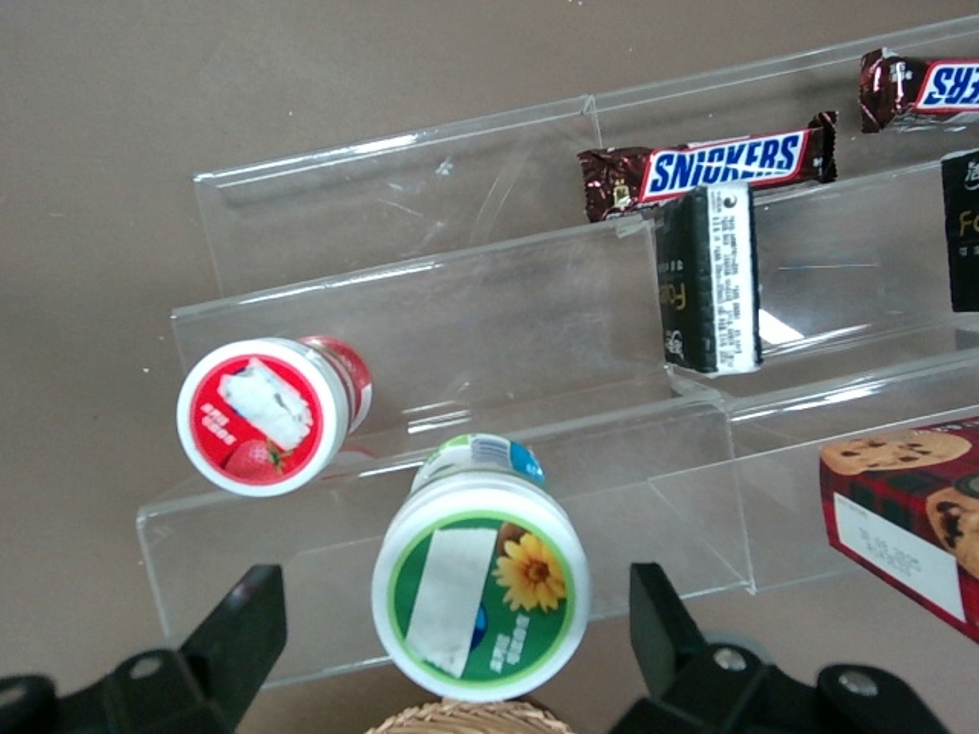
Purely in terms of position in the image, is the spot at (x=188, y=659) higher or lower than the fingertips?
Lower

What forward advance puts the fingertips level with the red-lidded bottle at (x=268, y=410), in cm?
4.8

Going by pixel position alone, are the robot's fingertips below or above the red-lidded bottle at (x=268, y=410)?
Below

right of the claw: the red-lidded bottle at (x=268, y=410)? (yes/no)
No

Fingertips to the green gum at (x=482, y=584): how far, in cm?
1.4

